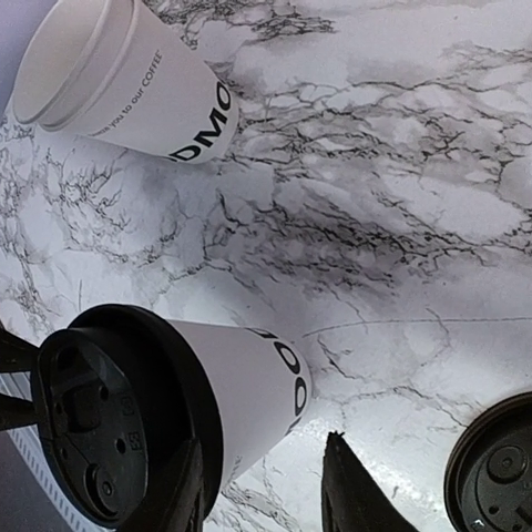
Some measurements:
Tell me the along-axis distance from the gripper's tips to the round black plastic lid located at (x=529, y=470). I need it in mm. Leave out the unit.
8
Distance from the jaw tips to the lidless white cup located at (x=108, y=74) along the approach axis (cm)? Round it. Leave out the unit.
11
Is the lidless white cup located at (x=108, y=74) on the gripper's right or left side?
left
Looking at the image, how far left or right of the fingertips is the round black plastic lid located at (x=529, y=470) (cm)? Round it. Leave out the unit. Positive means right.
+12
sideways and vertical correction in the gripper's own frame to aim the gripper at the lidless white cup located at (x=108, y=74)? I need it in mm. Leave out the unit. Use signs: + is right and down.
[-67, -98]
